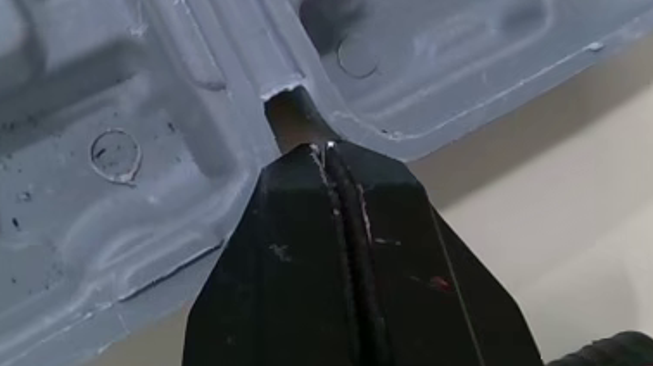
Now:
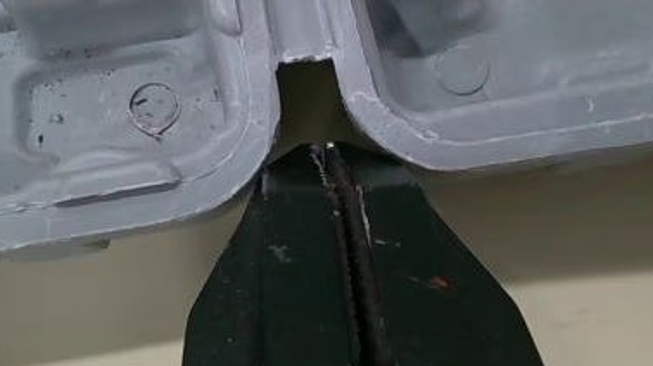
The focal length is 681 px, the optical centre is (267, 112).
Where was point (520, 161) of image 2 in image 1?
moved
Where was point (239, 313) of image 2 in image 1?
on the gripper
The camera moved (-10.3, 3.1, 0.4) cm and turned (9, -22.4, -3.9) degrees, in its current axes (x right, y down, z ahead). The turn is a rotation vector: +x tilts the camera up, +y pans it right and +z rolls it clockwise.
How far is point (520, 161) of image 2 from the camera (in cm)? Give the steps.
Same point in image 1: it moved, so can't triangulate
Estimated depth ~ 8.3 cm
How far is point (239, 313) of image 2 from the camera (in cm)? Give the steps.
Same point in image 1: it moves with the camera, so can't triangulate
Estimated depth ~ 6.3 cm
